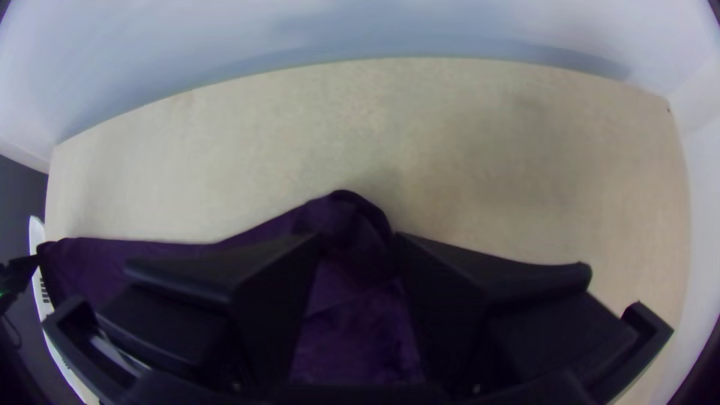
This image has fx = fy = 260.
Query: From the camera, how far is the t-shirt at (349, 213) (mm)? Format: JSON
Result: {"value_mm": 126}
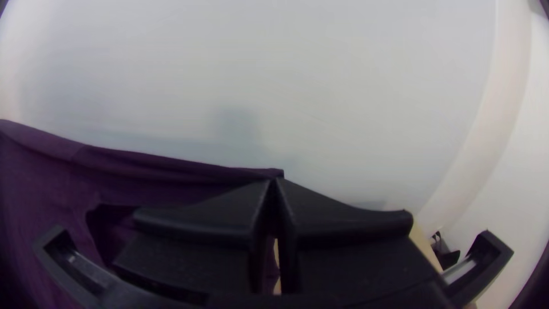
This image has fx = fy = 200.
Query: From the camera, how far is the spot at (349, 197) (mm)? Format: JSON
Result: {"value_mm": 403}
